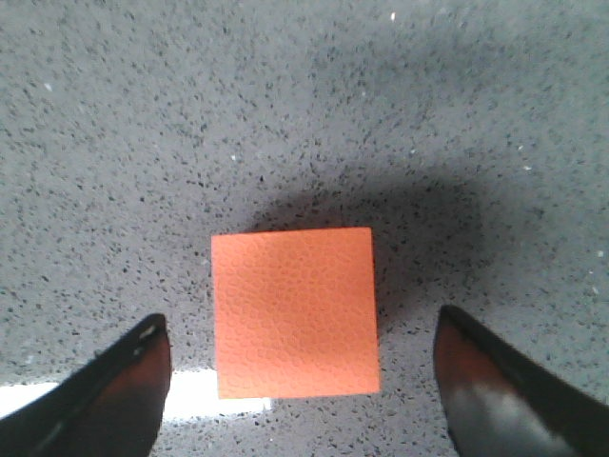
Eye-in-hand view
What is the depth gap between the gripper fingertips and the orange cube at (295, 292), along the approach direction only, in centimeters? Approximately 5.3 centimeters.
